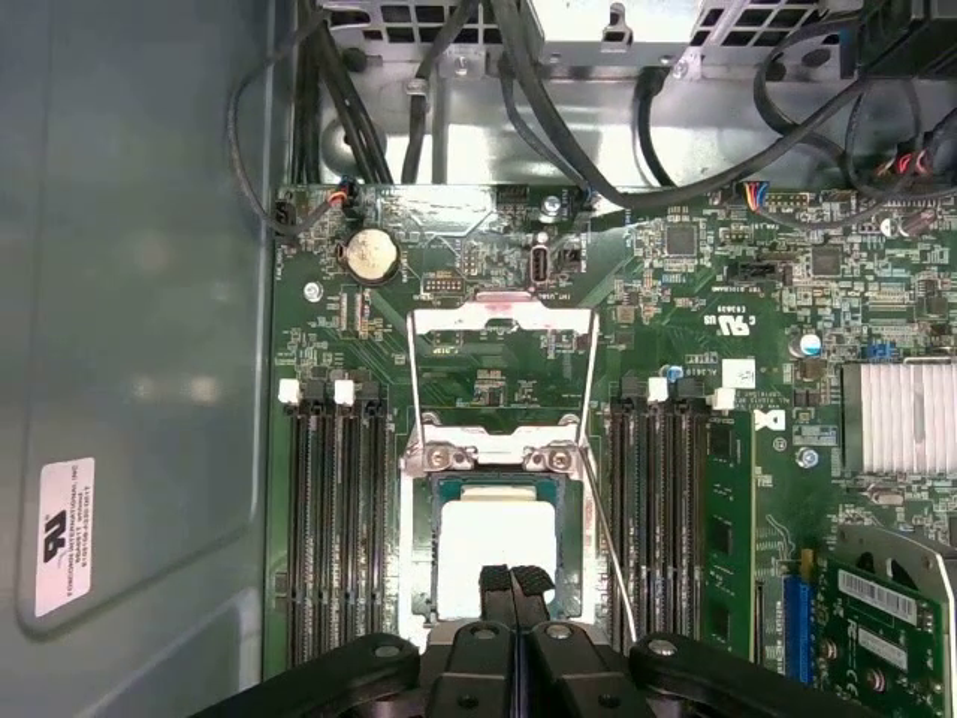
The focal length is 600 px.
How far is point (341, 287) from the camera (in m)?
0.24
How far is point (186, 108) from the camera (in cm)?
16.9
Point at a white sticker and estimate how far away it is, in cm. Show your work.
Position in the image: (65, 527)
Opposite edges: (62, 604), (67, 460)
Apparent size = √((67 − 62)² + (604 − 460)²) = 144 px
Real size ≈ 3.0 cm
Depth = focal length × real size / apparent size = 600 × 3.0 / 144 = 12.5 cm
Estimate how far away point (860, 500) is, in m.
0.23
